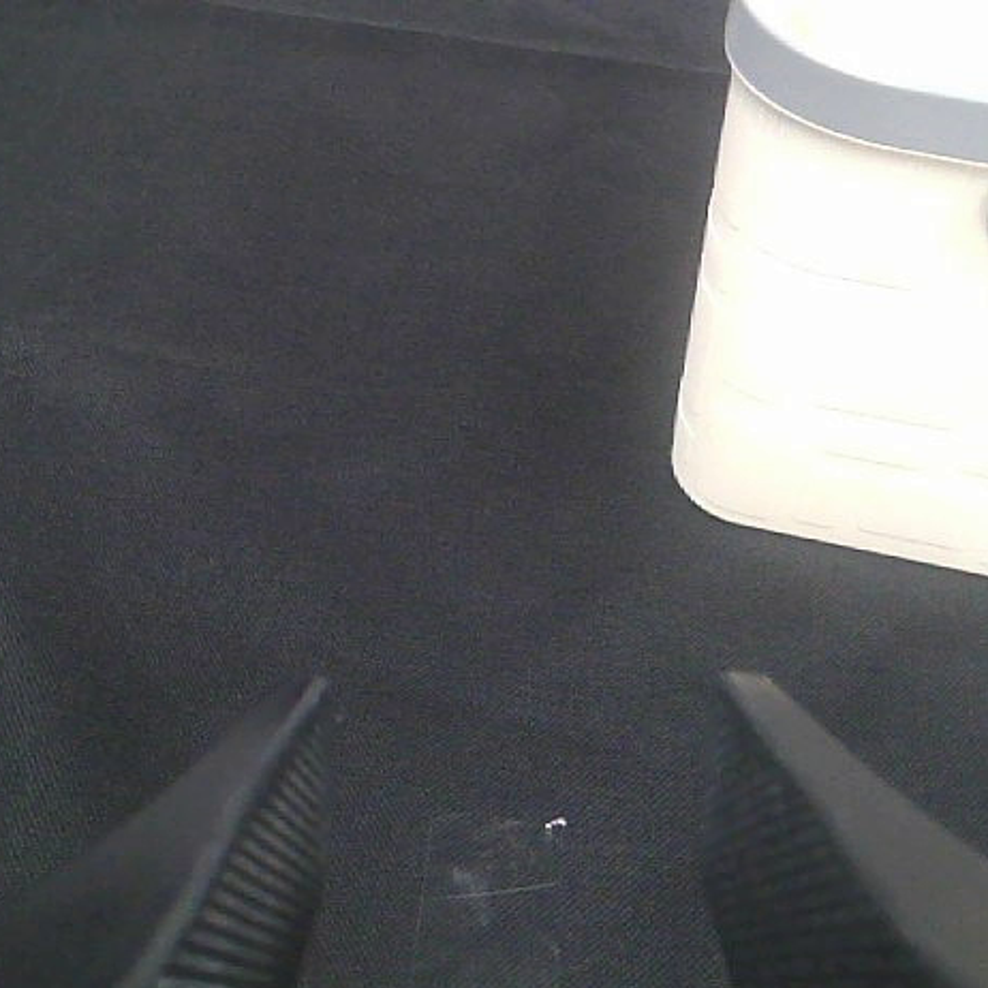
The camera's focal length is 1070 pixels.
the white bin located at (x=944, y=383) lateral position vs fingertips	Right by 14.2 cm.
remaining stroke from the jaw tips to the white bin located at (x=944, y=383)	22.9 cm.
